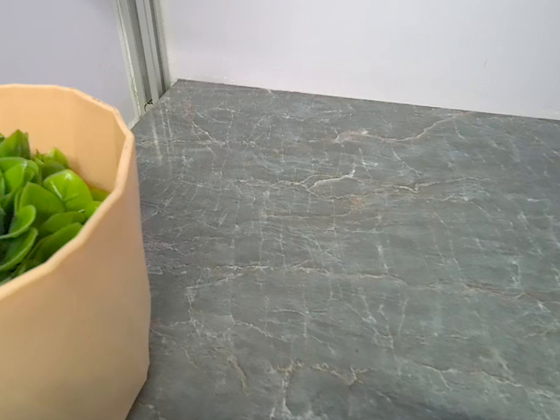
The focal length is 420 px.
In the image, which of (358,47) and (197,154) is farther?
(358,47)

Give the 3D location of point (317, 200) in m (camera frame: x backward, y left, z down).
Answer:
(-0.323, -0.025, -0.006)

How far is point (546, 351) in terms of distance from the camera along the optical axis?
238 mm

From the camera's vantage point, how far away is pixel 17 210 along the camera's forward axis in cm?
12.9

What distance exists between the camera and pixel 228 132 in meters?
0.39

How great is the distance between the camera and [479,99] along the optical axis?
16.79 inches

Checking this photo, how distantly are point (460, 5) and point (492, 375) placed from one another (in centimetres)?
29.2

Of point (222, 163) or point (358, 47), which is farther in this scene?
point (358, 47)

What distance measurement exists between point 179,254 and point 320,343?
0.355 feet

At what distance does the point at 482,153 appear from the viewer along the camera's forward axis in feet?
1.23

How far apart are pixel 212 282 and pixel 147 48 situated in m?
0.30

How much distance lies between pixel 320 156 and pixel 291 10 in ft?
0.49

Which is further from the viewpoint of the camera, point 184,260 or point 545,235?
point 545,235

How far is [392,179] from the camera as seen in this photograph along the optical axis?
0.34 metres

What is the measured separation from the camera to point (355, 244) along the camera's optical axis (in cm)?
29.0

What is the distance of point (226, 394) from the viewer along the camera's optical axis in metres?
0.21

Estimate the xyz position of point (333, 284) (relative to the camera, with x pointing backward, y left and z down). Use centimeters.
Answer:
(-26.4, -3.1, 4.3)

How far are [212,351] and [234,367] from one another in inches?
0.62

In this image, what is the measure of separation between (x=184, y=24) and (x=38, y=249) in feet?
1.26

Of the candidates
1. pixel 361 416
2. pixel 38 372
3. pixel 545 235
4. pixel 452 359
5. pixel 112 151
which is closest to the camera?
pixel 38 372

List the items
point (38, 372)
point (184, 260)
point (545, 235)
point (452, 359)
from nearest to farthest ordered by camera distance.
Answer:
1. point (38, 372)
2. point (452, 359)
3. point (184, 260)
4. point (545, 235)

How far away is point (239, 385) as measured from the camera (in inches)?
8.32

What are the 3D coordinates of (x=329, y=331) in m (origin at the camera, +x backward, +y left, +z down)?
(-0.239, -0.026, 0.064)
